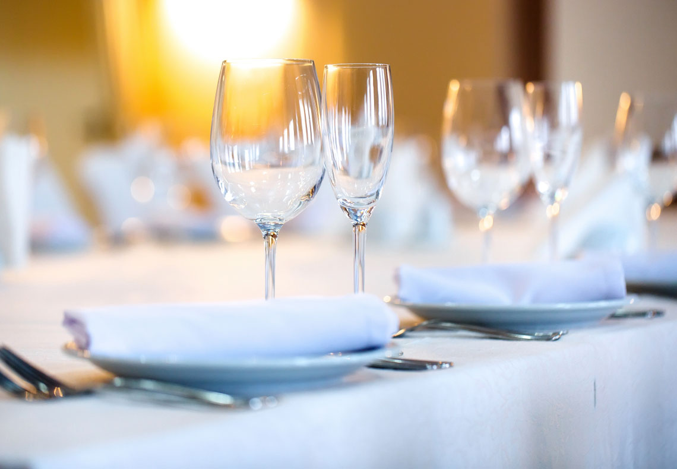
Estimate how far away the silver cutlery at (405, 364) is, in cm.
123.9
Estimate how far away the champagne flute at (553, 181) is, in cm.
156.6
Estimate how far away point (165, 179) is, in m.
4.399
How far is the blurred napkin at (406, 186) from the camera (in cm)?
253.3
